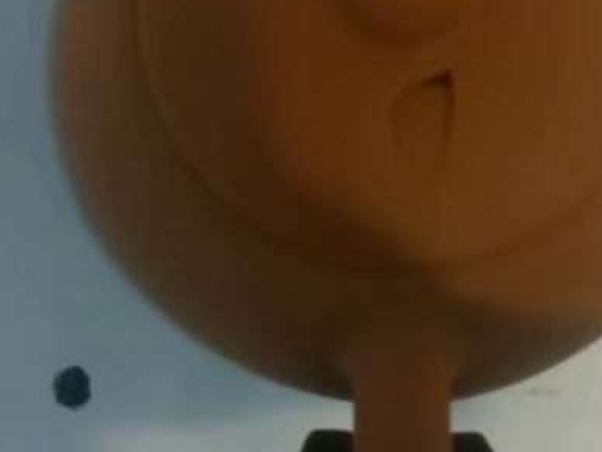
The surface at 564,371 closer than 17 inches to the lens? Yes
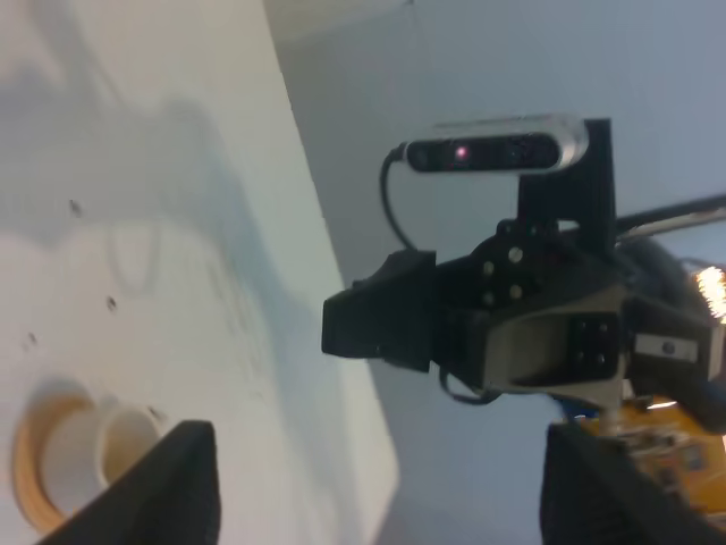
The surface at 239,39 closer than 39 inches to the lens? Yes
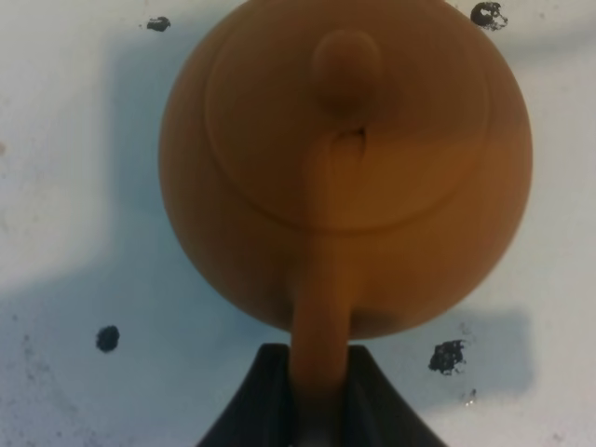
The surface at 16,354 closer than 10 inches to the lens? Yes
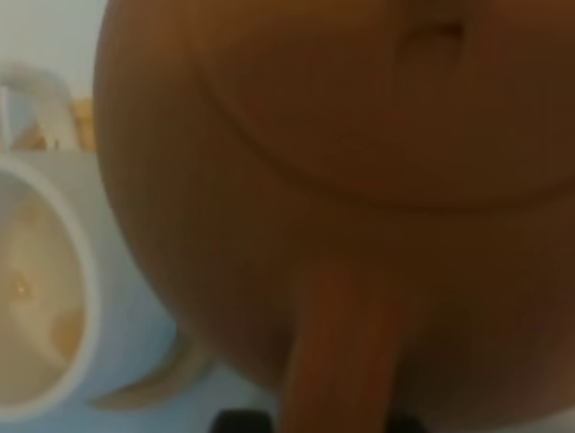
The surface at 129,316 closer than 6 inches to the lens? No
